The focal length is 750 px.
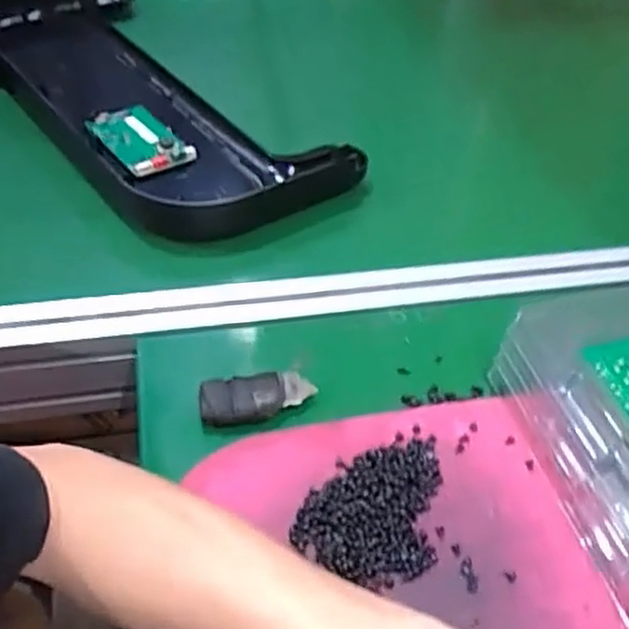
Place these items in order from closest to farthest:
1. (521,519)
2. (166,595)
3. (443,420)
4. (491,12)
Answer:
(166,595)
(521,519)
(443,420)
(491,12)

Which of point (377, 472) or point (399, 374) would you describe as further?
point (399, 374)

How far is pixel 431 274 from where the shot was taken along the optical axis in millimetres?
592

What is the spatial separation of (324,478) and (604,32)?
3.210ft

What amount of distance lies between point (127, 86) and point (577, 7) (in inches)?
27.98

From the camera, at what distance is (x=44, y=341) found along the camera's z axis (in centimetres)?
51.7

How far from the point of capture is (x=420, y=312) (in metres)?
0.553

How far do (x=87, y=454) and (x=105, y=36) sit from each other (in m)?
0.587

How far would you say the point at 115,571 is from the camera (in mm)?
341

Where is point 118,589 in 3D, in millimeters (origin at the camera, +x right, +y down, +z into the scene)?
(-90, 126, 343)

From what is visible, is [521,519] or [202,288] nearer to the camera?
[521,519]

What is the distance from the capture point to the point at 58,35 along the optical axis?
0.859 m

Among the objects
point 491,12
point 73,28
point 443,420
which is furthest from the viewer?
point 491,12

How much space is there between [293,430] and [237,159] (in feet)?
1.071

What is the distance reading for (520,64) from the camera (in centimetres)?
119.3

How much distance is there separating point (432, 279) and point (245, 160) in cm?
21.9

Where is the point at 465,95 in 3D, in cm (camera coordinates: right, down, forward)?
(25.2, -36.5, 123.5)

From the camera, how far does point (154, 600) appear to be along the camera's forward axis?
33.6 centimetres

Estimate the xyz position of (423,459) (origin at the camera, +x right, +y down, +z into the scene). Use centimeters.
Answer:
(6.6, 8.7, 44.8)

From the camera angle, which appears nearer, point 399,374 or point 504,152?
point 399,374

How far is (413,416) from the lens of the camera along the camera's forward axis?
474 millimetres

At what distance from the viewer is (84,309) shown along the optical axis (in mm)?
540

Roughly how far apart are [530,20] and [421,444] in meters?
0.897
